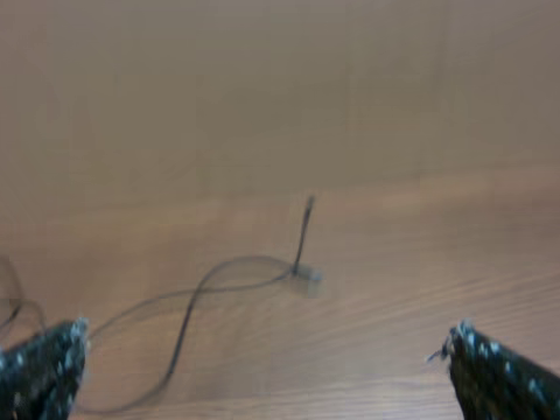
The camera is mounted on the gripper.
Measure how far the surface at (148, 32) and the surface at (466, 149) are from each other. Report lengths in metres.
0.565 metres
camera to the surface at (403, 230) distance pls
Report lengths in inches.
23.4 inches
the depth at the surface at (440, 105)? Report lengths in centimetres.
63.6 centimetres
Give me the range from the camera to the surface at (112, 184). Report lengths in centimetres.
66.7 centimetres
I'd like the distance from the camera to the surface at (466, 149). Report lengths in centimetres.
68.9 centimetres
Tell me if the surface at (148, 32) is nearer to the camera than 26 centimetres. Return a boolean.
false
